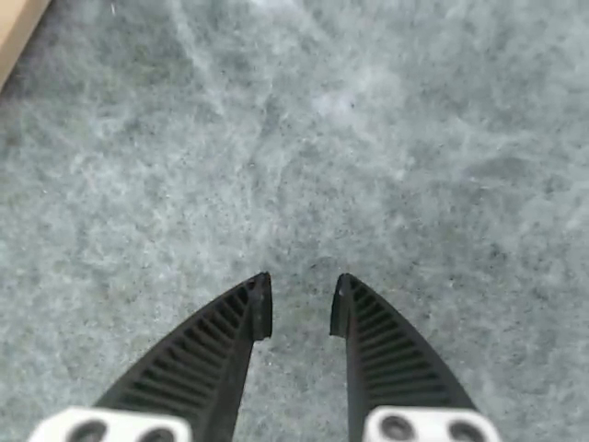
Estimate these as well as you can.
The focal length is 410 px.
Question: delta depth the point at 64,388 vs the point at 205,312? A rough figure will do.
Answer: About 27 mm.

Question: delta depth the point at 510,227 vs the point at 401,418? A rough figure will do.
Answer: About 71 mm.

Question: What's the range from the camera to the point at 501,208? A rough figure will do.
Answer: About 144 mm.

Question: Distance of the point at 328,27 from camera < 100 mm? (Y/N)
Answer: N.

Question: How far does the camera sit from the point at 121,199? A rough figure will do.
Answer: About 131 mm.

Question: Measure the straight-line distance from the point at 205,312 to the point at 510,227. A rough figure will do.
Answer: About 106 mm.

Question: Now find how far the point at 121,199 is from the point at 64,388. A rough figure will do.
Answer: About 63 mm.

